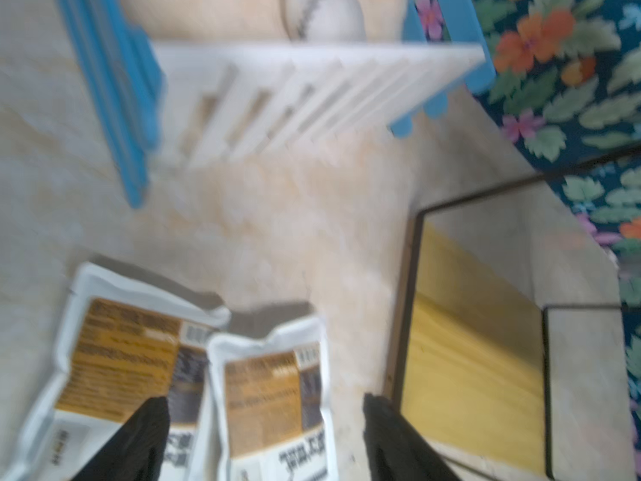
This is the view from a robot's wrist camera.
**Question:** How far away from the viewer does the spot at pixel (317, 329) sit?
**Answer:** The estimated depth of the spot at pixel (317, 329) from the camera is 0.234m.

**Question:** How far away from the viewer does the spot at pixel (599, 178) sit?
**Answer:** The estimated depth of the spot at pixel (599, 178) from the camera is 0.604m.

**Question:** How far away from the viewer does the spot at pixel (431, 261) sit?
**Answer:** The estimated depth of the spot at pixel (431, 261) from the camera is 0.342m.

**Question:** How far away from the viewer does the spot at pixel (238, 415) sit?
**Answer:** The estimated depth of the spot at pixel (238, 415) from the camera is 0.185m.

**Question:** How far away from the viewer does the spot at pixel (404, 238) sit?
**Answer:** The estimated depth of the spot at pixel (404, 238) from the camera is 0.334m.

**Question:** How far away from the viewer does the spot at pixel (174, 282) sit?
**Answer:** The estimated depth of the spot at pixel (174, 282) from the camera is 0.179m.

